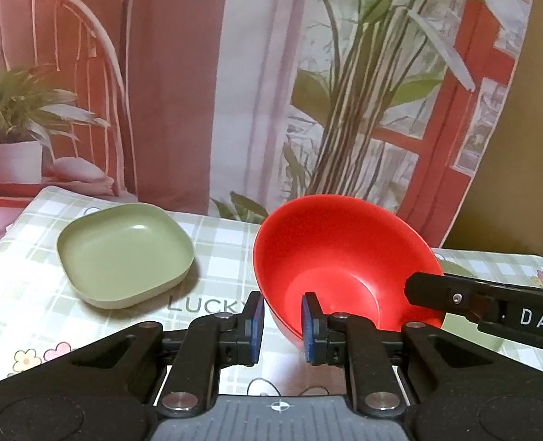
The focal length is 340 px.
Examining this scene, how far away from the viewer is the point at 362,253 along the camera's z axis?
0.698 ft

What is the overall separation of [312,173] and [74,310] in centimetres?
33.1

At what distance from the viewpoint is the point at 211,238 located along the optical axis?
1.342 feet

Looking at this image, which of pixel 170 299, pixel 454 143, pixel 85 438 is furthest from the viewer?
pixel 454 143

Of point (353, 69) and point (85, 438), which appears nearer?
point (85, 438)

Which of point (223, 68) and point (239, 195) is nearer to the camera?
point (223, 68)

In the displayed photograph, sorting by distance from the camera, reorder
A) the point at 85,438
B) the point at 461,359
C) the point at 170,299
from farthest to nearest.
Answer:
the point at 170,299 > the point at 461,359 > the point at 85,438

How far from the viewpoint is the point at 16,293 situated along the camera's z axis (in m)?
0.269

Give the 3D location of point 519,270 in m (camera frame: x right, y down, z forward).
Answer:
(0.412, 0.090, 0.460)

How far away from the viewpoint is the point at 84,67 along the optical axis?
0.325 meters

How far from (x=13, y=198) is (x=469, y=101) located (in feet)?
2.268

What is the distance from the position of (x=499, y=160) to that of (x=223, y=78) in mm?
396

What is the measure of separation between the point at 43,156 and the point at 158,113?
19.1 centimetres

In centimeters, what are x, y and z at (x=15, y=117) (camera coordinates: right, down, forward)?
(-34.4, -13.1, 34.7)

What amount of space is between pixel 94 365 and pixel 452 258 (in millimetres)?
523

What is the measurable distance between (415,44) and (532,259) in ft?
1.493

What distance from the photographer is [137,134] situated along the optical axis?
39.9cm

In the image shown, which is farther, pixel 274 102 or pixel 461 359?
pixel 274 102

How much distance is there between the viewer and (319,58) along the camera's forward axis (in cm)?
34.8

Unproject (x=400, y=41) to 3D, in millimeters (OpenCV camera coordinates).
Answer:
(145, -201, 330)

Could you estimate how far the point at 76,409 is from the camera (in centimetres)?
4.9

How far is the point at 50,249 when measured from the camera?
1.082 ft

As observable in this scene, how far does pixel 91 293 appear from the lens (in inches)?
11.66
